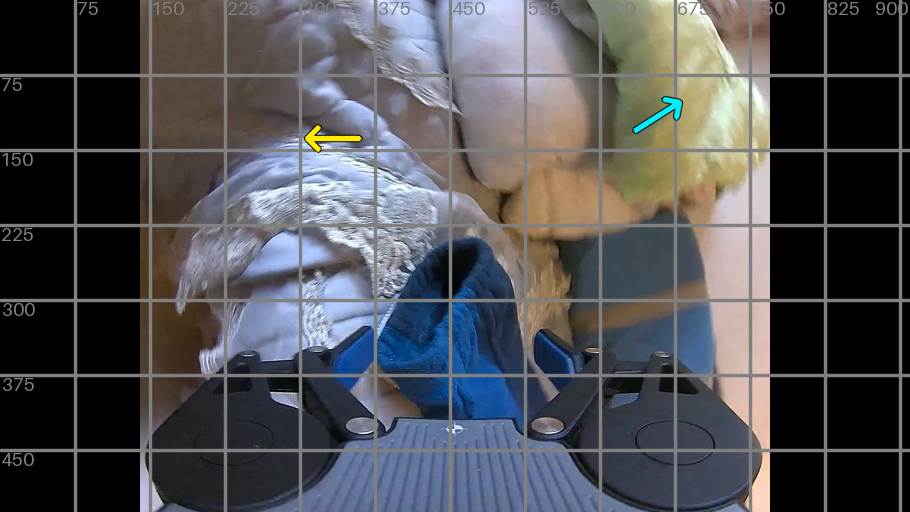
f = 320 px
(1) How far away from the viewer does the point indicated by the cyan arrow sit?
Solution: Depth: 211 mm.
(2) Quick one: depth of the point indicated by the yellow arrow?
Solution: 213 mm or so.
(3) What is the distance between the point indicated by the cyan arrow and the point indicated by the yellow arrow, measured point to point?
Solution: roughly 326 mm
